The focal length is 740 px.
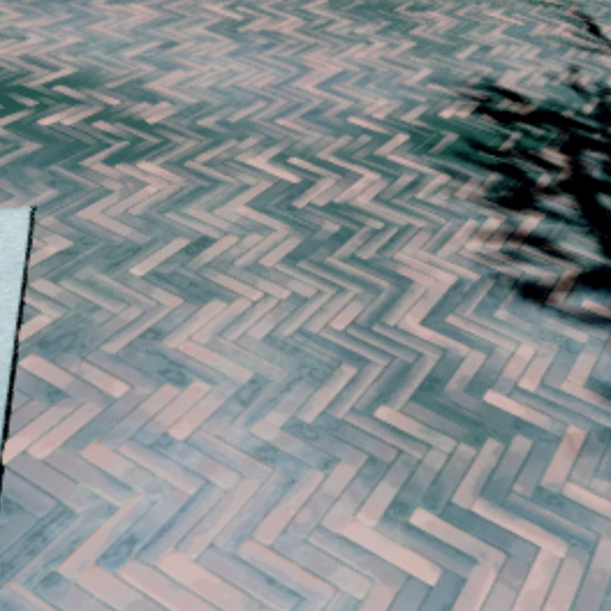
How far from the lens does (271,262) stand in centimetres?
364

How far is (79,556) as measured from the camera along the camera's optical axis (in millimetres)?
2414

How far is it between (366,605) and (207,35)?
4.69 metres

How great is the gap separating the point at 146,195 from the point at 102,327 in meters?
1.04

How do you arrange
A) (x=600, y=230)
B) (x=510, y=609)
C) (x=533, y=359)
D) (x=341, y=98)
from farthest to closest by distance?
(x=341, y=98) > (x=600, y=230) > (x=533, y=359) > (x=510, y=609)

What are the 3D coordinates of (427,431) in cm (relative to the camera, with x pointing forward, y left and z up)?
(283, -48, -49)

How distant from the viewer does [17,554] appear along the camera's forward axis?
2.42 m

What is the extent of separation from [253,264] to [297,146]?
121cm

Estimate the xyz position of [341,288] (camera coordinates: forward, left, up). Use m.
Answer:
(3.51, -0.18, 0.08)

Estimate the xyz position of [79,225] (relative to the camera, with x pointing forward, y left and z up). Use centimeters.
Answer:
(382, 107, 38)

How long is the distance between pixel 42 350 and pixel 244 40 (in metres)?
3.48

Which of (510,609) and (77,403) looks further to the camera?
(77,403)

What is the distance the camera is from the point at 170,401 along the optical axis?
293cm

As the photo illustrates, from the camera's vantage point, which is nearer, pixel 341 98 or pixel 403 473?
pixel 403 473

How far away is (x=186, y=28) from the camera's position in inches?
232

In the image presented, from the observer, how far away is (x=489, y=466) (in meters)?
2.70

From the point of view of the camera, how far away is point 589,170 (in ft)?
14.8

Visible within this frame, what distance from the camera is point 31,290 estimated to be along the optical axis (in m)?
3.42

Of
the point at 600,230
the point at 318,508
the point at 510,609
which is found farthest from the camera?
the point at 600,230

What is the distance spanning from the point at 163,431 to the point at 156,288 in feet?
2.81

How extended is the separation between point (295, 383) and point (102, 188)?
173 centimetres

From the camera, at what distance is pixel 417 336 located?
3.26m

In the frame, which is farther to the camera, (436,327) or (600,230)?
(600,230)
